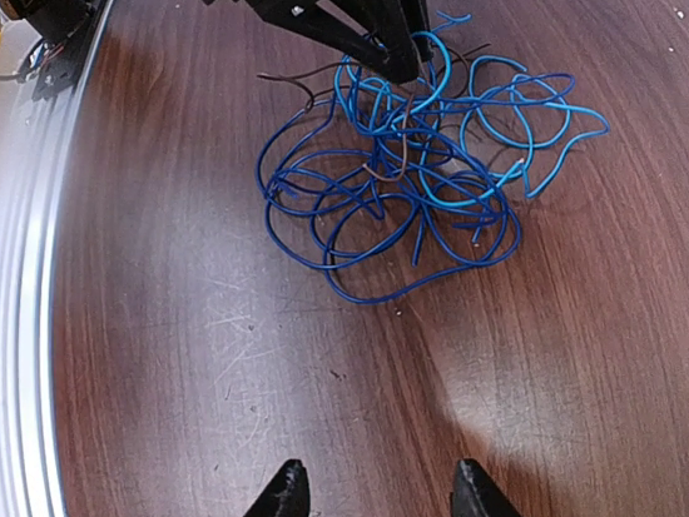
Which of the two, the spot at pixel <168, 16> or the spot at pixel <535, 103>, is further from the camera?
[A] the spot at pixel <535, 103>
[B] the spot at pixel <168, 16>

B

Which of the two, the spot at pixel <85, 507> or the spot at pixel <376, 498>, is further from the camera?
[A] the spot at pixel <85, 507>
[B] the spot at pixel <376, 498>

A

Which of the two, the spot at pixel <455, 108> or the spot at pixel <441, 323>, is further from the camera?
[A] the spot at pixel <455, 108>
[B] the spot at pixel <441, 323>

A

